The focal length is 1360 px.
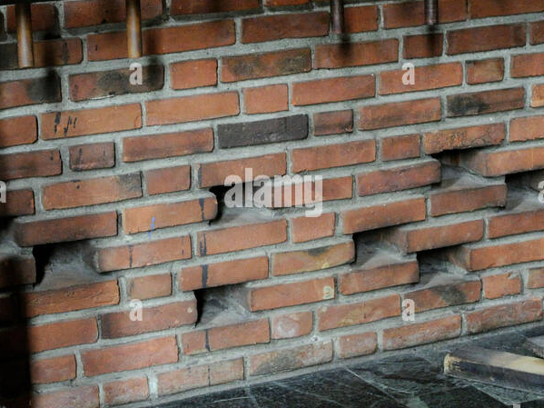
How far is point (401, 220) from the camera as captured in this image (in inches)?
130

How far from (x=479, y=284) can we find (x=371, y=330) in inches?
12.5

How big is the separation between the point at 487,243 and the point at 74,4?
123 cm

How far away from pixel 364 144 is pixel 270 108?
266 mm

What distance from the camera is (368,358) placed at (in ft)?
10.9

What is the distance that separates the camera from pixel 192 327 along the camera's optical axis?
10.3ft

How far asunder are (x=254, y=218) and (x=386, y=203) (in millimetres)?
338

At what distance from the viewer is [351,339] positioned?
3.30 m

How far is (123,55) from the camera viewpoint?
2936mm

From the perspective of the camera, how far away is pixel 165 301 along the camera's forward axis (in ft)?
10.2

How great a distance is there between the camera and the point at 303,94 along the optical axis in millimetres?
3133

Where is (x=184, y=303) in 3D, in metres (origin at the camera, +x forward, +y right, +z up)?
(3.11, -0.20, -0.23)

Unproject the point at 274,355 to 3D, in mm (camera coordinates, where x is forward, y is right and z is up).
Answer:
(3213, 6, -359)

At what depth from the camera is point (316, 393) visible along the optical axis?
3116mm

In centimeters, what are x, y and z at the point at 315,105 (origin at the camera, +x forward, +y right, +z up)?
(316, 10, 23)

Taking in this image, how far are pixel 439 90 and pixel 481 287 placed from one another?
0.52 m

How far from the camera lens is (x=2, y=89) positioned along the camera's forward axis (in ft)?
9.33

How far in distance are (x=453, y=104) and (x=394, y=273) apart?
436mm
